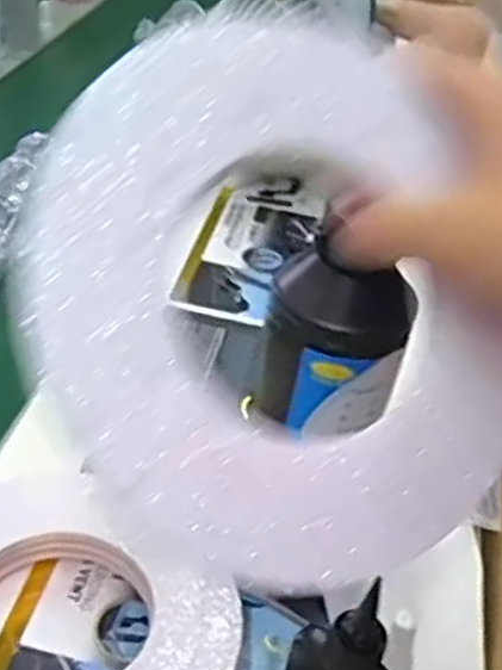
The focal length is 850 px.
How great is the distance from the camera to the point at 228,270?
824mm

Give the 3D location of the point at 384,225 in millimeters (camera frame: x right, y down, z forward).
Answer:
(50, -41, 324)

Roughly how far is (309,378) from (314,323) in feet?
0.106

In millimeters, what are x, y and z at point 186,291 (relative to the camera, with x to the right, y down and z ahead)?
(-60, -40, 787)

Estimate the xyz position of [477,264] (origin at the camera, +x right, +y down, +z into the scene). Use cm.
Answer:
(8.2, -2.6, 31.1)

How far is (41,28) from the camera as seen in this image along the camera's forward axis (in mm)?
1312

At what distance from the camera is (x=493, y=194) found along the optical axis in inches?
12.23

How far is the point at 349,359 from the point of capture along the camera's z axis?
19.03 inches

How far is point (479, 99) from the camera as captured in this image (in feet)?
1.040

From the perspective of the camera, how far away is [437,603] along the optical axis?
524 mm

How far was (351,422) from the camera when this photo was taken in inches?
19.87

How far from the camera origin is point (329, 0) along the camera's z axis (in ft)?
2.836

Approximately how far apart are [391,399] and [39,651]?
24.5 centimetres

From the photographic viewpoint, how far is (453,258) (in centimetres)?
31.4
